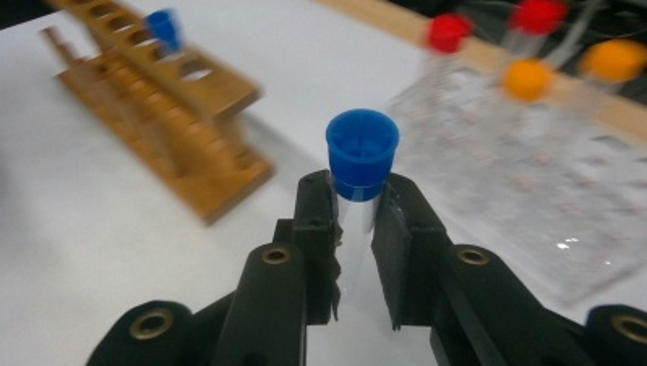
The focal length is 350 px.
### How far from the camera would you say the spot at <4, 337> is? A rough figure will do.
Somewhere near 0.20 m.

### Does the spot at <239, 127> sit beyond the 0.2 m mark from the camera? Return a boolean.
true

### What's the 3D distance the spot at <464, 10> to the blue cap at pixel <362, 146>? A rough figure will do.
I get 1.94 m.

